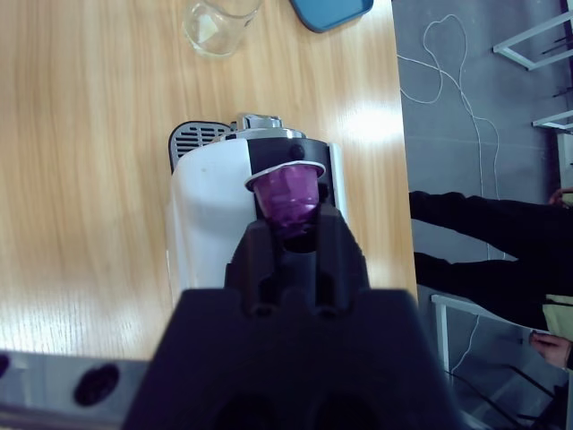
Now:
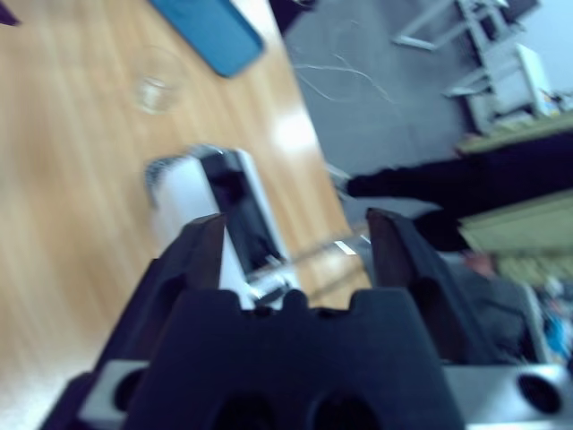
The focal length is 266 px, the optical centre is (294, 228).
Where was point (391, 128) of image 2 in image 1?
[465, 146]
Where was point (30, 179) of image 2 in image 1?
[10, 112]
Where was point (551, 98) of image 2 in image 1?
out of view
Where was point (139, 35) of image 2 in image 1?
out of view
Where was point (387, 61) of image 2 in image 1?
[480, 70]
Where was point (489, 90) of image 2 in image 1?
out of view
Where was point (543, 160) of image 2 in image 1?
out of view
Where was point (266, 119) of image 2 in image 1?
[350, 101]
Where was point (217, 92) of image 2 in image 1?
[296, 49]
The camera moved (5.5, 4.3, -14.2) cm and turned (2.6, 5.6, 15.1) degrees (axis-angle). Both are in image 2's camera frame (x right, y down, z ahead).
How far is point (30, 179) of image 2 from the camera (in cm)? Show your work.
Match in image 1: (10, 112)
Lens distortion: too large to triangulate
Depth by eye: about 35.2 cm
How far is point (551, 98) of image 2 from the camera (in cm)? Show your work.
Match in image 1: out of view, so can't triangulate
Depth by eye: about 244.9 cm
